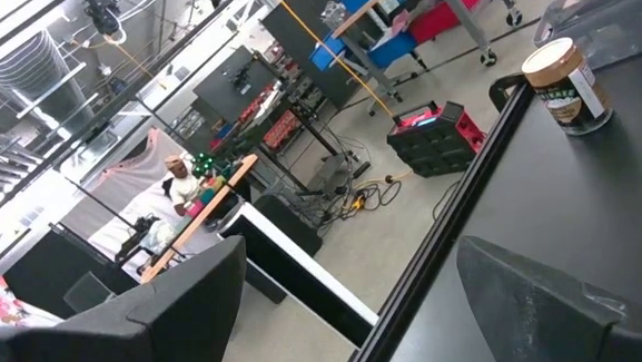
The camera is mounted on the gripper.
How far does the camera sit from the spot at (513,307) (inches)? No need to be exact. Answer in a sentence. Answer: From the viewpoint of this photo, the spot at (513,307) is 3 inches away.
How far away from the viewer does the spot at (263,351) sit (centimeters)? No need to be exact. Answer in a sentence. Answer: In this image, the depth of the spot at (263,351) is roughly 236 centimeters.
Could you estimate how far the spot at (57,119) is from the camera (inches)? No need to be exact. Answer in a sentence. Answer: The depth of the spot at (57,119) is 143 inches.
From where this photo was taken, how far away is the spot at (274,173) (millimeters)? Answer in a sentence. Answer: The distance between the lens and the spot at (274,173) is 3144 millimeters.
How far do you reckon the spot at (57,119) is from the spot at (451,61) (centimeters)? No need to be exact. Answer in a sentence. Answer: The direct distance between the spot at (57,119) and the spot at (451,61) works out to 400 centimeters.
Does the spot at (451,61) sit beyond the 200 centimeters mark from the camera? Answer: Yes.
